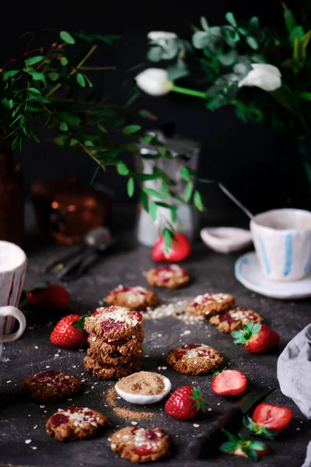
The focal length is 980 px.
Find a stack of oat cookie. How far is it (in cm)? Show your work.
Position in the image: (113, 342)
Endpoints: (110, 378), (118, 307)
Span in pixels = sqrt((118 - 110)**2 + (378 - 307)**2) = 71 px
Actual span ~ 7.8 cm
Depth = focal length * actual span / span in pixels = 980 * 7.8 / 71 = 107.7 cm
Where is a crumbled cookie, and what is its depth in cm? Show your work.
Position in the image: (75, 423)
Endpoints: (46, 427), (108, 420)
Span in pixels = sqrt((108 - 46)**2 + (427 - 420)**2) = 62 px
Actual span ~ 6.2 cm
Depth = focal length * actual span / span in pixels = 980 * 6.2 / 62 = 98.0 cm
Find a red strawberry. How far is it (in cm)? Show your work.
Position in the image: (256, 338)
Endpoints: (231, 335), (279, 340)
Span in pixels = sqrt((279 - 231)**2 + (340 - 335)**2) = 48 px
Actual span ~ 5.6 cm
Depth = focal length * actual span / span in pixels = 980 * 5.6 / 48 = 114.3 cm
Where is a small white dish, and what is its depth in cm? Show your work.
Position in the image: (144, 397)
Endpoints: (122, 398), (170, 389)
Span in pixels = sqrt((170 - 122)**2 + (398 - 389)**2) = 49 px
Actual span ~ 5.1 cm
Depth = focal length * actual span / span in pixels = 980 * 5.1 / 49 = 102.0 cm
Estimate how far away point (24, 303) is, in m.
1.243
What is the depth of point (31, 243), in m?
1.480
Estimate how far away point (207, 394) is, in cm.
105.8
